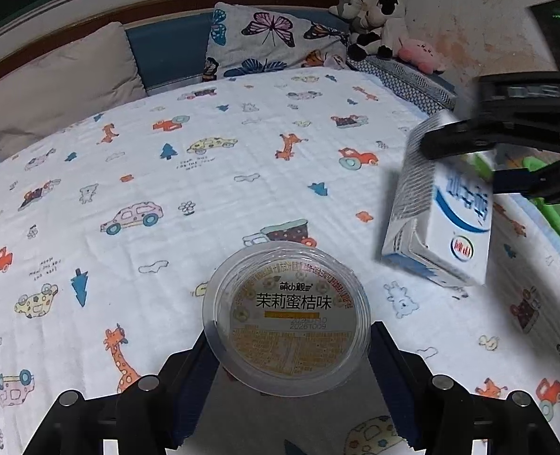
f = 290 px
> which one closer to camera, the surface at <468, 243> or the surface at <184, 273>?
Out of the surface at <468, 243> and the surface at <184, 273>, closest to the camera is the surface at <468, 243>.
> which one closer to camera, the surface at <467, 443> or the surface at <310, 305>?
Out of the surface at <467, 443> and the surface at <310, 305>, closest to the camera is the surface at <467, 443>.
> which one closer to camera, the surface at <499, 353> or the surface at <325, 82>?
Out of the surface at <499, 353> and the surface at <325, 82>, closest to the camera is the surface at <499, 353>.
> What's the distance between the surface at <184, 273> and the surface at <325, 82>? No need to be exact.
The surface at <184, 273> and the surface at <325, 82> are 0.39 m apart.
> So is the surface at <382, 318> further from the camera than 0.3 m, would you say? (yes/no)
No.
